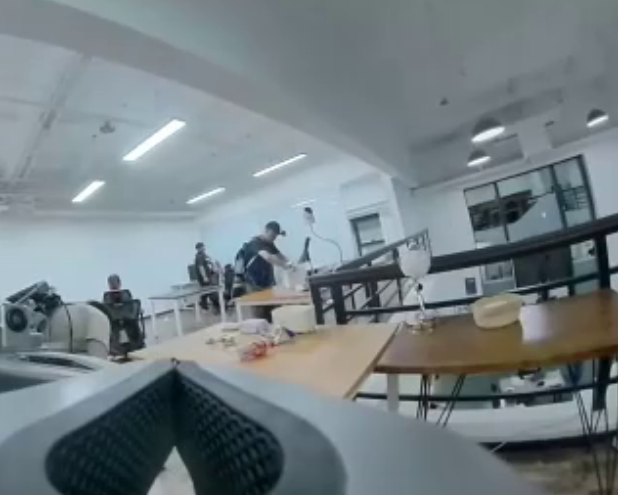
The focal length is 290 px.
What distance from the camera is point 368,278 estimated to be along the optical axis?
5.975ft

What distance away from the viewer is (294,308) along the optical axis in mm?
1718

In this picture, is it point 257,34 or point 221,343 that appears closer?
point 221,343

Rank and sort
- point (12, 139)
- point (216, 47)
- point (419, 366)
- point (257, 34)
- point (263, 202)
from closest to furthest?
point (419, 366) < point (216, 47) < point (257, 34) < point (12, 139) < point (263, 202)

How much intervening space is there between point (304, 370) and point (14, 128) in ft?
14.744

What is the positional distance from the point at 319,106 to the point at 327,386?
2.312 meters

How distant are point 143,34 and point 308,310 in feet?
5.305

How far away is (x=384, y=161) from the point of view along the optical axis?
15.232 ft

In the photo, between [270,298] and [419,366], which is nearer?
[419,366]

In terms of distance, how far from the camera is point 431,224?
8485 mm

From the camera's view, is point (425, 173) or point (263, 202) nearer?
point (263, 202)

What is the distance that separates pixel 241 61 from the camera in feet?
5.156

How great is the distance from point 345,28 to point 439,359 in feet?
11.846

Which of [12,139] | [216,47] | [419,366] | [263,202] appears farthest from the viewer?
[263,202]

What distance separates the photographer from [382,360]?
118.9cm

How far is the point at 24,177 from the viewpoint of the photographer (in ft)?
11.635

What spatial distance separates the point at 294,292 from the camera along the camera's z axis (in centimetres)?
333.5

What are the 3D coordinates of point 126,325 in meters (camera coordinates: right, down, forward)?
(-2.072, 0.998, 2.991)

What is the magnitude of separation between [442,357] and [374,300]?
209.0cm

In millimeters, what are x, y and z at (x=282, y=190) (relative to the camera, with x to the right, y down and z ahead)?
(-576, -1324, 7000)

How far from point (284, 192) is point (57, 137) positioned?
4.970m

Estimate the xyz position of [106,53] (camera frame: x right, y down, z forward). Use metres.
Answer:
(-0.818, -0.881, 0.928)

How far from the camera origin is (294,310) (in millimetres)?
1704
